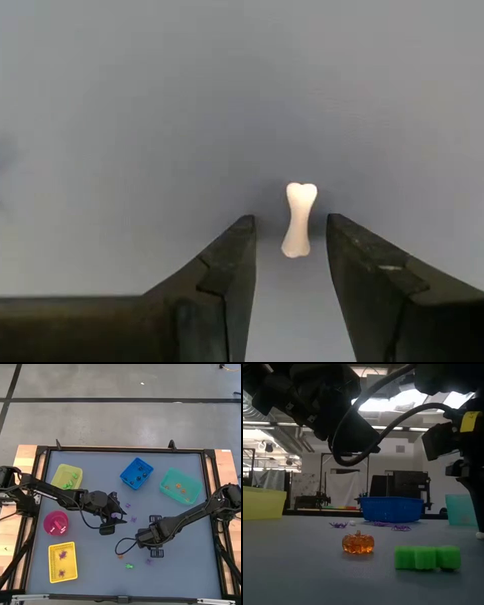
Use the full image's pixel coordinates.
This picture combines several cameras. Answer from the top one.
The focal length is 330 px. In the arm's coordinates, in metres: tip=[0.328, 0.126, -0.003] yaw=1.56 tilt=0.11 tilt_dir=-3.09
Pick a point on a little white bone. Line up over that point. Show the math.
Little white bone: pixel (298, 218)
Going straight down, the gripper lands at: (290, 237)
Gap right in the image ≈ 0.002 m
Gap up in the image ≈ 0.007 m
Image right, in the arm's axes = (cos(yaw), sin(yaw)) = (cos(1.56), sin(1.56)) = (0.011, 1.000)
Image up, in the arm's axes = (-sin(yaw), cos(yaw)) = (-1.000, 0.011)
Move = gap right × image right + gap up × image up = 0.002 × (0.011, 1.000) + 0.007 × (-1.000, 0.011) = (-0.007, 0.002) m
New position = tip + move = (0.328, 0.126) + (-0.007, 0.002) = (0.321, 0.128) m
Length of the move = √((-0.007)² + 0.002²) = 0.007 m
Lined up before the move (within 0.02 m)? 0.007 < 0.02, so yes
